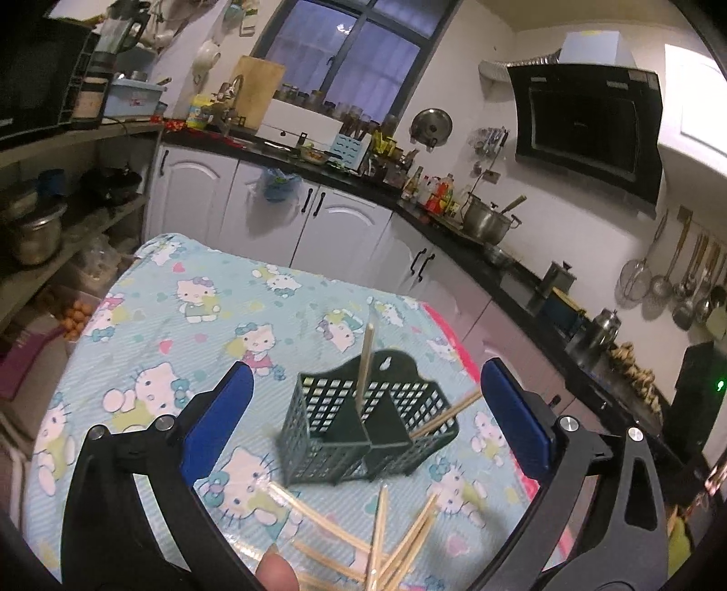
(1) the depth at the point at x=518, y=438?
Solution: 76 millimeters
(2) the depth at the point at x=453, y=346?
Solution: 670 millimeters
(3) the depth at the point at x=318, y=72?
Solution: 1451 millimeters
(4) the depth at the point at x=397, y=275?
Solution: 1261 millimeters
(5) the depth at the point at x=316, y=504?
Solution: 235 millimeters
(6) the depth at the point at x=442, y=197?
Solution: 1574 millimeters
(7) Please verify whether the lens is less than 2000 millimeters from the point at x=575, y=208. (Y/N)
Solution: Y
